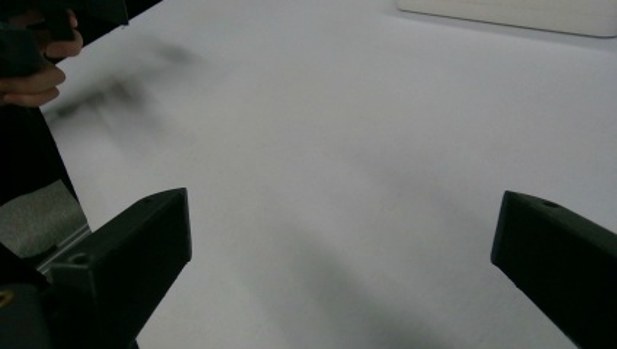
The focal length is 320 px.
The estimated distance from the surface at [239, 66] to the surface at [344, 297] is 24 centimetres.
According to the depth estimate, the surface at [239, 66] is 31 centimetres from the camera.
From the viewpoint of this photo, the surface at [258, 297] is 16 centimetres away.
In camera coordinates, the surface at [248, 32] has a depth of 35 centimetres.
